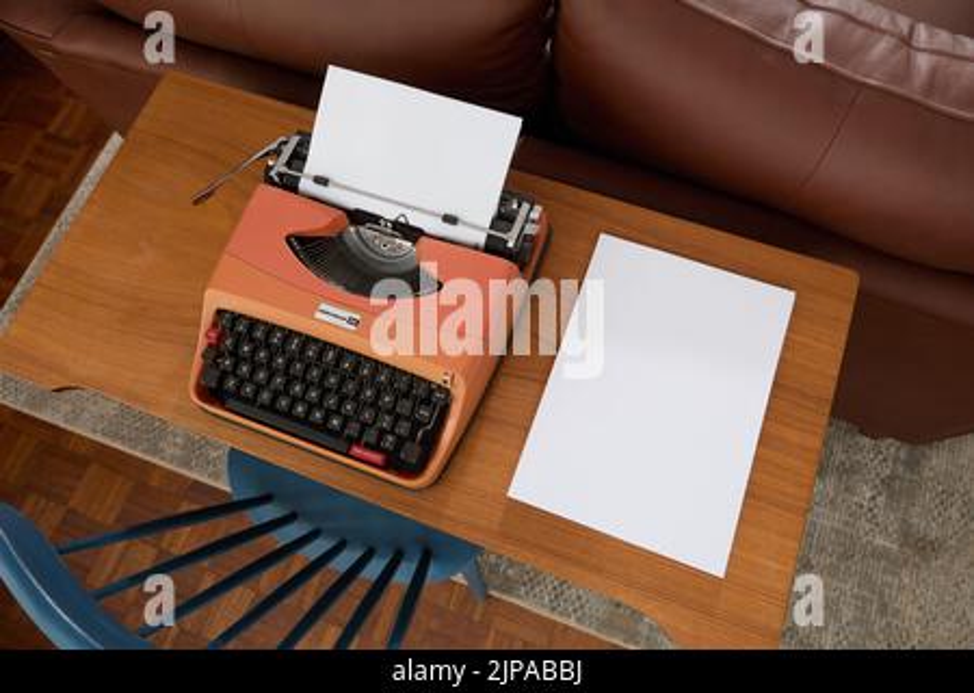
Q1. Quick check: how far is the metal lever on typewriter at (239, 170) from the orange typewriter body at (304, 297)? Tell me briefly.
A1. Just about 18.5 cm.

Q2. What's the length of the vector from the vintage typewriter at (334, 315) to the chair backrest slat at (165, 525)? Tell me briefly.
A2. Straight line: 27.2 cm.

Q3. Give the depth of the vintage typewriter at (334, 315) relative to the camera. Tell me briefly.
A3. It's 116.1 cm away.

